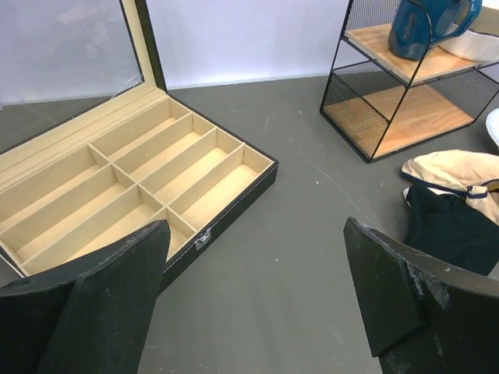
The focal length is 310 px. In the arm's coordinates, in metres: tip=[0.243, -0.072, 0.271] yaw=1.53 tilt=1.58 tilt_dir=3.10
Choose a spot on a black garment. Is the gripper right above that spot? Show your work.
Black garment: pixel (447, 230)
Going straight down, the gripper lands at: (239, 350)
Offset right in the picture ≈ 0.285 m
Offset up in the picture ≈ 0.150 m
Picture right, in the arm's axes = (cos(yaw), sin(yaw)) = (cos(1.53), sin(1.53)) = (0.041, 0.999)
Picture up, in the arm's axes = (-sin(yaw), cos(yaw)) = (-0.999, 0.041)
Move = offset right · picture right + offset up · picture up = 0.285 · (0.041, 0.999) + 0.150 · (-0.999, 0.041) = (-0.138, 0.291) m
Goal = tip + move = (0.243, -0.072) + (-0.138, 0.291) = (0.105, 0.219) m
Distance to move = √((-0.138)² + 0.291²) = 0.322 m
Lined up (within 0.02 m)? 0.322 ≥ 0.02, so no
